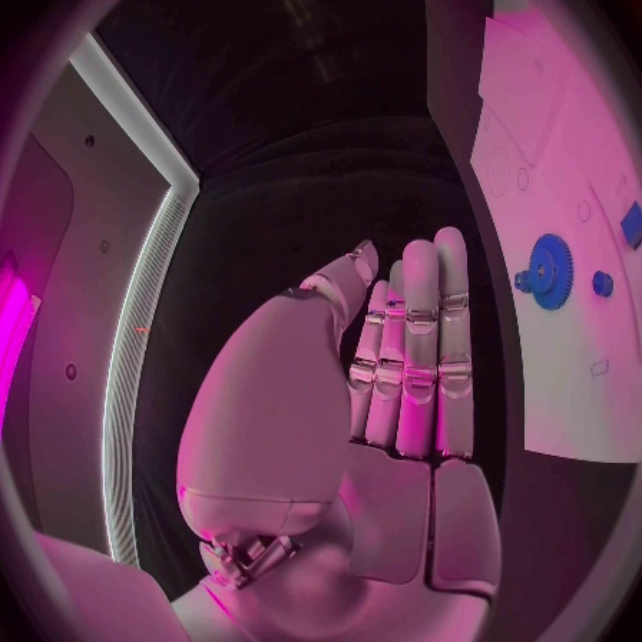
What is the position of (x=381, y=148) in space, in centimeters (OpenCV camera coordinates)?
(27.4, -63.8, 73.7)

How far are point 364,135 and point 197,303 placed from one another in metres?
1.106

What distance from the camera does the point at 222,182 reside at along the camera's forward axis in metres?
1.244

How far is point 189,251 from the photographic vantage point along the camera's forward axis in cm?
111.9

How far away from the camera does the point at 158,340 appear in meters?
1.001

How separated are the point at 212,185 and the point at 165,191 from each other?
0.424 m

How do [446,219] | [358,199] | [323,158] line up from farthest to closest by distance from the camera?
[323,158] > [358,199] > [446,219]

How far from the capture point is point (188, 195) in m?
1.399

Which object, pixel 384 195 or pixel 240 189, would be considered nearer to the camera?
pixel 384 195

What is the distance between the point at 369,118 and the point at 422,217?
67.6cm

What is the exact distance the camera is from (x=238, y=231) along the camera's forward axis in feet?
3.052

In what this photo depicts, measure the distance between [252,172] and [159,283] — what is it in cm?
91.2

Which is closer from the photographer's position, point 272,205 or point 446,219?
point 446,219

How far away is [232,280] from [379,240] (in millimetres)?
638

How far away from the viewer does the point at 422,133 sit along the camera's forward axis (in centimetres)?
68.8

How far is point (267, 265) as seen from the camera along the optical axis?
0.770m

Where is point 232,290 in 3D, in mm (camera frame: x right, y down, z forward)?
(-392, -112, 814)

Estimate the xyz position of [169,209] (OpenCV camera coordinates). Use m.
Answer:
(-1.248, -0.742, 1.232)

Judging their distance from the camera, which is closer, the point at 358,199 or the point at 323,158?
the point at 358,199

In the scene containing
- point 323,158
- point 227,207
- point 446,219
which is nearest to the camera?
point 446,219

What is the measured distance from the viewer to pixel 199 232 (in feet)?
3.728

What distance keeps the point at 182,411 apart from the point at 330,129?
142.7 cm

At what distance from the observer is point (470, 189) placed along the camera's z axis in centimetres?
29.0
